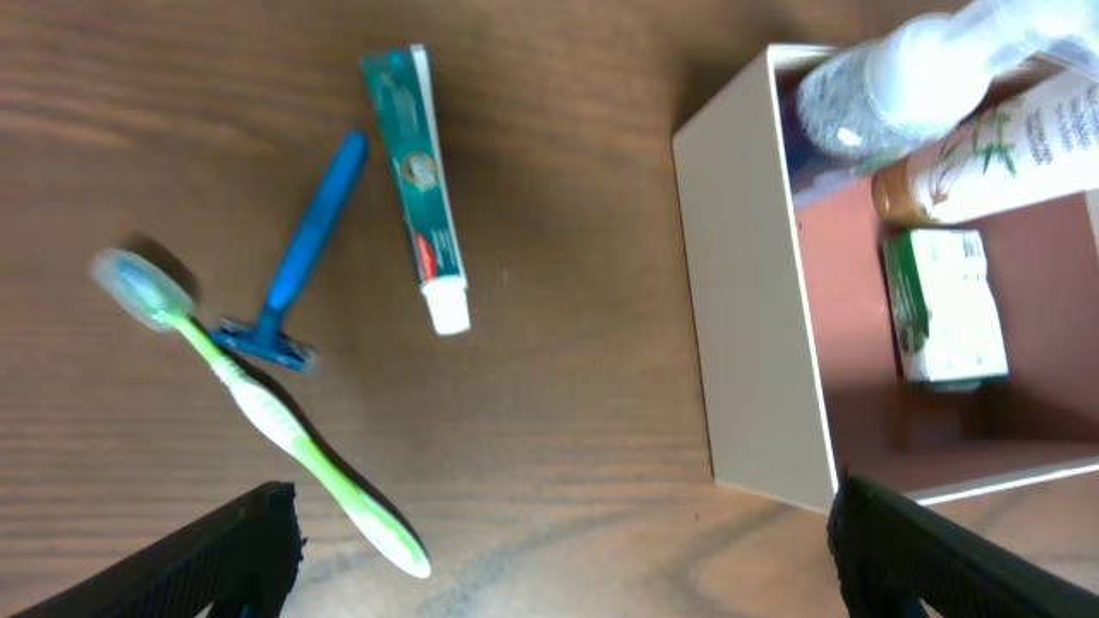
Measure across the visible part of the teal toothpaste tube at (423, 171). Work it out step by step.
Actual size: about 14.7 cm
Edge pixels: (391, 50), (465, 330)
Size in pixels = sqrt((465 - 391)^2 + (330 - 50)^2) = 290 px
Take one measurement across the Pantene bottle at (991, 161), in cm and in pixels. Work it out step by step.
Actual size: about 5.1 cm
Edge pixels: (979, 116), (1004, 210)
Size in pixels = sqrt((1004 - 979)^2 + (210 - 116)^2) = 97 px
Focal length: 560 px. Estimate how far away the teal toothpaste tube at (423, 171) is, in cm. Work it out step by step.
Distance from the camera = focal length * actual size / size in pixels = 560 * 14.7 / 290 = 28.4 cm
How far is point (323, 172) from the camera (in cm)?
26.8
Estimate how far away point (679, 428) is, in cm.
29.3
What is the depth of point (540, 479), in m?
0.271
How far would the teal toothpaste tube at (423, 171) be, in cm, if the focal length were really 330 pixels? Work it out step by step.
Distance from the camera = focal length * actual size / size in pixels = 330 * 14.7 / 290 = 16.7 cm
